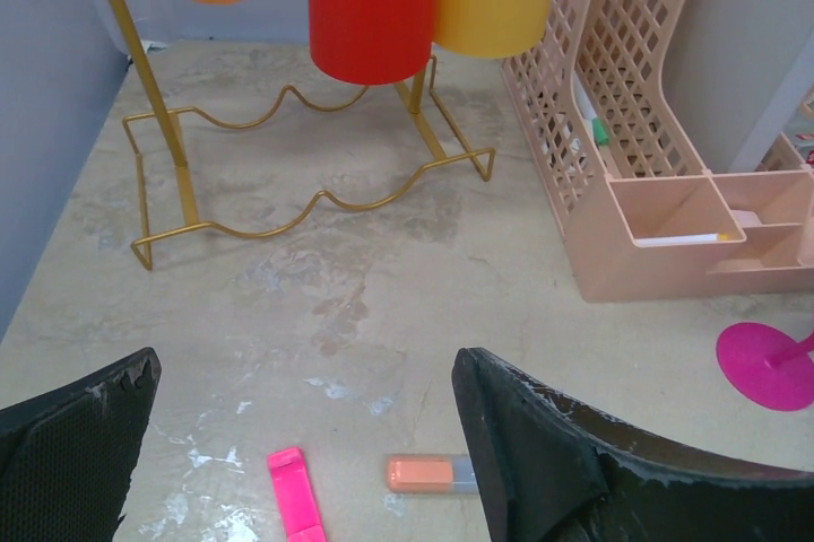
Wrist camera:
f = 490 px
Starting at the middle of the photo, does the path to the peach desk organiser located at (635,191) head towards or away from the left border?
away from
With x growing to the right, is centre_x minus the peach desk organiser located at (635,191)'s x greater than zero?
no
